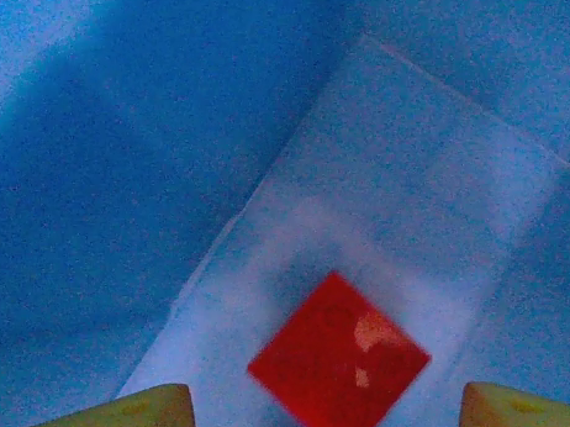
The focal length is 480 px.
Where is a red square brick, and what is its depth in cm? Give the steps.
Location: (339, 362)
Endpoints: (295, 416), (384, 315)
Size in the image = sqrt((384 - 295)^2 + (416 - 315)^2) = 135 px
Physical size: about 3.1 cm
Depth = focal length * physical size / size in the image = 480 * 3.1 / 135 = 11.0 cm
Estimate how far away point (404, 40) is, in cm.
14.8
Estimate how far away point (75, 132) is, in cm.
5.6
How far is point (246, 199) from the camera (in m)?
0.151
